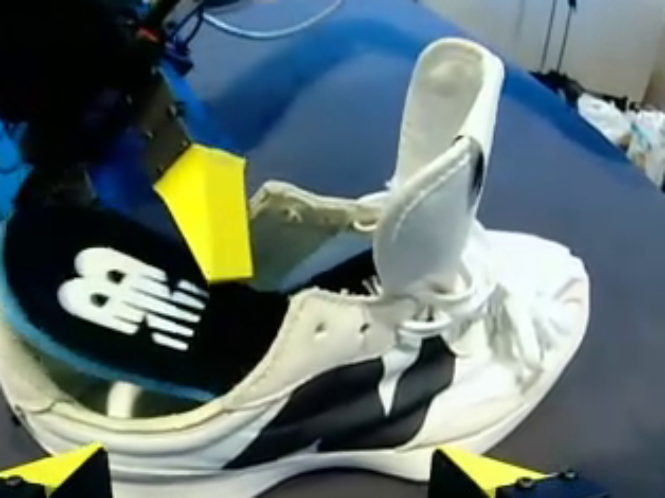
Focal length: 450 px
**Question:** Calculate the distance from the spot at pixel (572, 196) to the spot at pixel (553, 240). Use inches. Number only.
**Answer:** 3.0

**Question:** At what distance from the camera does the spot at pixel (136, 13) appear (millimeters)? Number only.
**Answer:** 144

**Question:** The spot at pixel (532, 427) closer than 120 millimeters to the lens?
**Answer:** No.

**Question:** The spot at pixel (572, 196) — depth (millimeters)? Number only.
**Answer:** 364

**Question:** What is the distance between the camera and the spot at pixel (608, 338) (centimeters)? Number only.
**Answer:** 25.4

